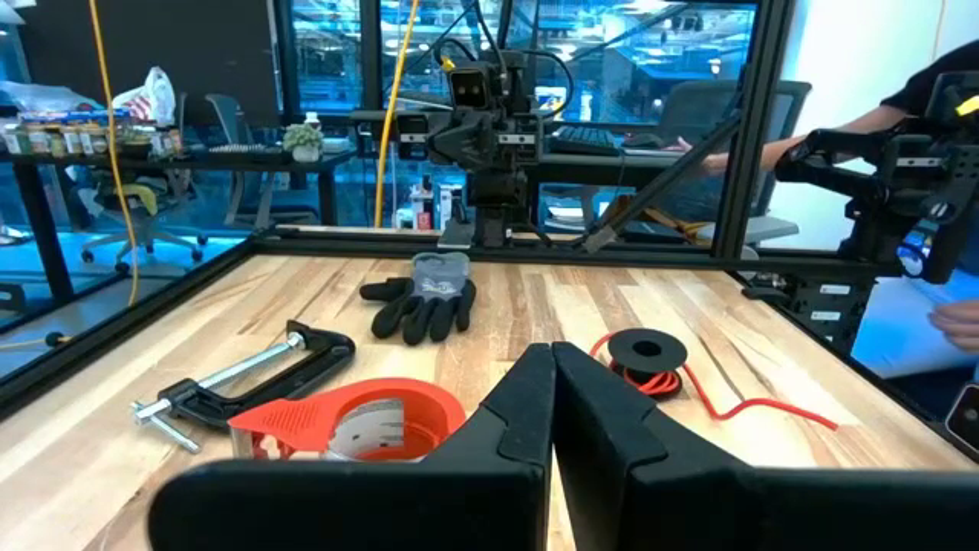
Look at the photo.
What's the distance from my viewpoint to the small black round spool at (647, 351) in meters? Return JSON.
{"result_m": 0.447}
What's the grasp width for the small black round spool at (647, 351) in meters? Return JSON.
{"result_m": 0.062}
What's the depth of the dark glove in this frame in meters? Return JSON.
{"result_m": 0.577}
